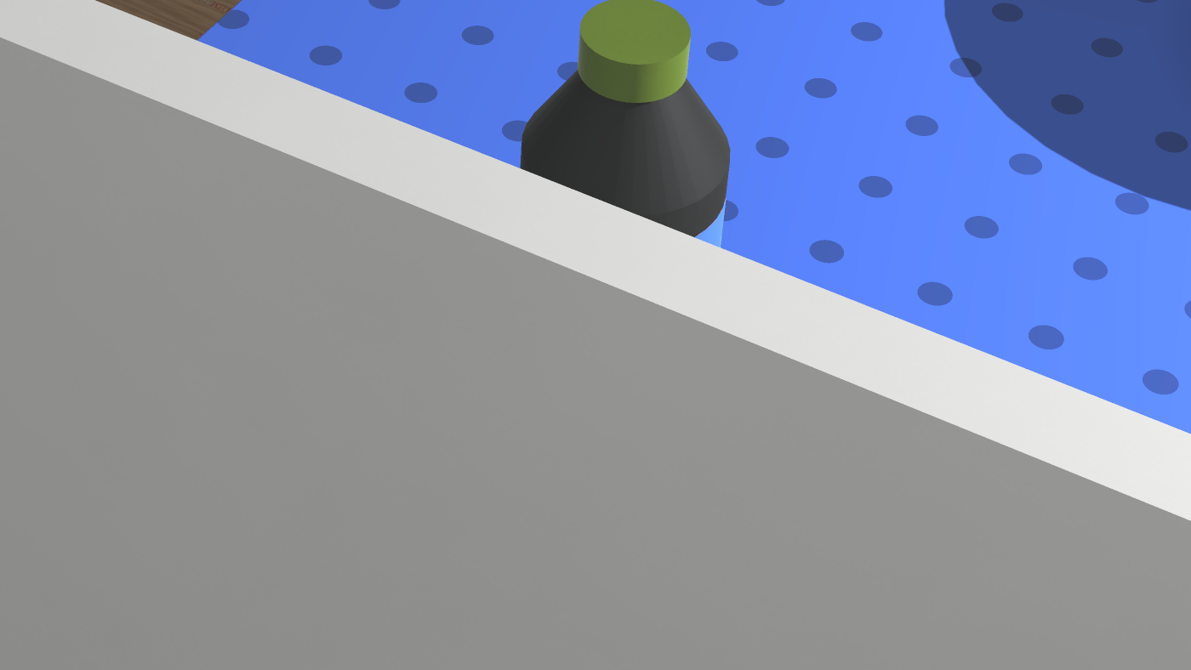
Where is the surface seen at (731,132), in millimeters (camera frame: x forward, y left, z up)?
(944, -45, 68)

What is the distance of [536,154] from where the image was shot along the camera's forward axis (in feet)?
2.551

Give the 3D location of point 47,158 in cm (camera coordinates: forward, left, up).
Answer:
(57.3, 11.1, 3.6)

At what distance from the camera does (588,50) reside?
755mm

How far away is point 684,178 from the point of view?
0.770m

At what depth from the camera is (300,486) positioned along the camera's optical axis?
597 mm

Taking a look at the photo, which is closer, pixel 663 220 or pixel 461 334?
pixel 461 334

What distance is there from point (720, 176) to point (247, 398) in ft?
0.746

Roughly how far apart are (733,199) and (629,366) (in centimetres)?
39.9

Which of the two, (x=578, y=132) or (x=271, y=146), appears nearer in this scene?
(x=271, y=146)

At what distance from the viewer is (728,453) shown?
525 millimetres

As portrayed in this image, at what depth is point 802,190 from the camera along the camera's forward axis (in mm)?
924

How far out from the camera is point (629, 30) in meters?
0.760

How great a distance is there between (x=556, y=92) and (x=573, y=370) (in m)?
0.262

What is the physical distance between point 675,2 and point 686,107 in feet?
0.763

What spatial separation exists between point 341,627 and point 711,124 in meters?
0.221

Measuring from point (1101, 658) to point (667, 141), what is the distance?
289 millimetres

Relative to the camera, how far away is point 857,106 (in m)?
0.958

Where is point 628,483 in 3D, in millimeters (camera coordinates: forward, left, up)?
(544, -6, -29)

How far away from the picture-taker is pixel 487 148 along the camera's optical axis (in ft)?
3.053
